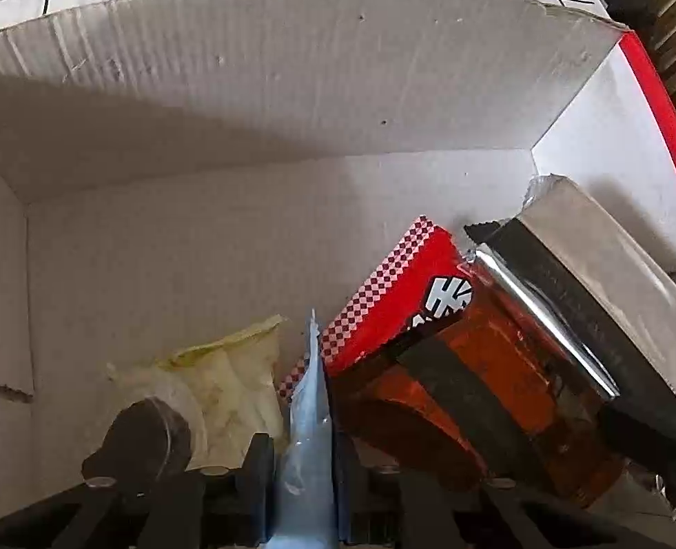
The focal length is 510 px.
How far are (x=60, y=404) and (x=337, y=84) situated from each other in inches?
7.15

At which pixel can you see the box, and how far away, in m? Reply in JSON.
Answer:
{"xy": [236, 70], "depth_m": 0.185}

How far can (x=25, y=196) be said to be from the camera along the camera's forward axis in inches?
8.45

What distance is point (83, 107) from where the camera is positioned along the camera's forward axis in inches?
7.03

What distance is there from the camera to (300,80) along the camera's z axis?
199mm

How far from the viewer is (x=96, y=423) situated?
197 millimetres

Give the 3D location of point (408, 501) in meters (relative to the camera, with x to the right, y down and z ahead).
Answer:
(0.013, 0.039, 0.083)

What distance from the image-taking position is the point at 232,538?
0.276 ft

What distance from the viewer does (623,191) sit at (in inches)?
7.99

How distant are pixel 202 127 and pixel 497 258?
13.3cm

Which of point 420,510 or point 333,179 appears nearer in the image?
point 420,510

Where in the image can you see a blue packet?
[305,415]

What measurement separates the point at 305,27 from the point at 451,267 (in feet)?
0.37

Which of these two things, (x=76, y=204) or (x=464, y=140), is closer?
(x=76, y=204)

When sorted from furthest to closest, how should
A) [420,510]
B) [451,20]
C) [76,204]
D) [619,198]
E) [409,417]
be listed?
[76,204]
[619,198]
[451,20]
[409,417]
[420,510]

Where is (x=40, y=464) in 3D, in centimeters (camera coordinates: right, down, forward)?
(-13.0, 8.1, 18.7)

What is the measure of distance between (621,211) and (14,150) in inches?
10.45

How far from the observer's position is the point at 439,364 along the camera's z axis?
157 mm

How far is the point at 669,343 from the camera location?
5.13 inches
